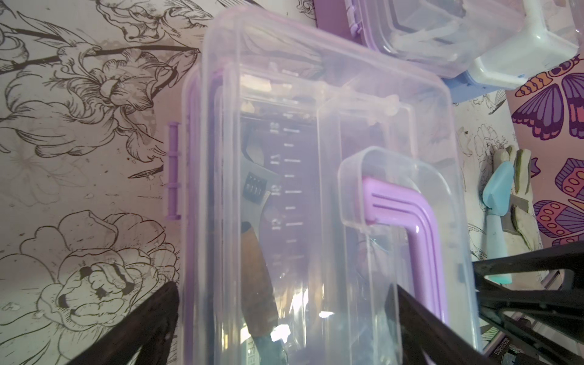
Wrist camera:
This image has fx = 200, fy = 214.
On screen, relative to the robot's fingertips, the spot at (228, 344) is lower.
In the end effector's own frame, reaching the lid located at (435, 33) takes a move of 0.133 m right, 0.114 m up and 0.150 m forward.
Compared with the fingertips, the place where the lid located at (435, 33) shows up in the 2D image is higher.
